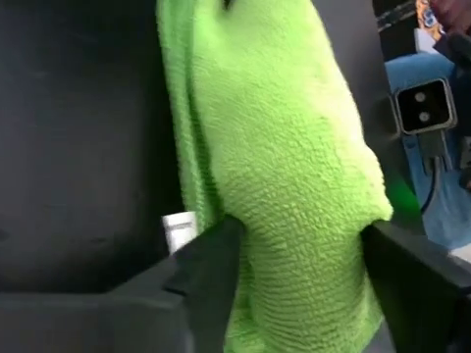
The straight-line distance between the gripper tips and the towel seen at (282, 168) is 1 inch.
